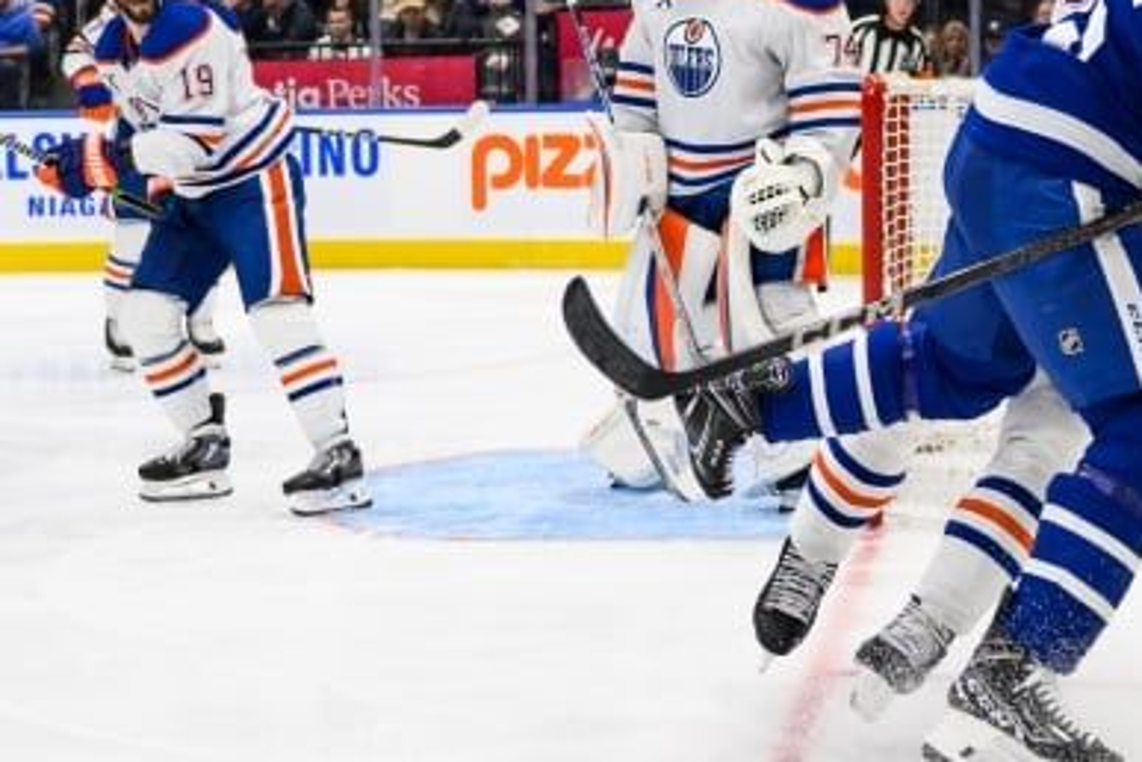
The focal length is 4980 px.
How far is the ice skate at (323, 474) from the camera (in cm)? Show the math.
Endpoints: (281, 488), (365, 471)
Actual size ≈ 16.5 cm
Size in the image = √((365 − 281)² + (488 − 471)²) = 86 px
Depth = focal length × actual size ÷ size in the image = 4980 × 16.5 ÷ 86 = 955.5 cm
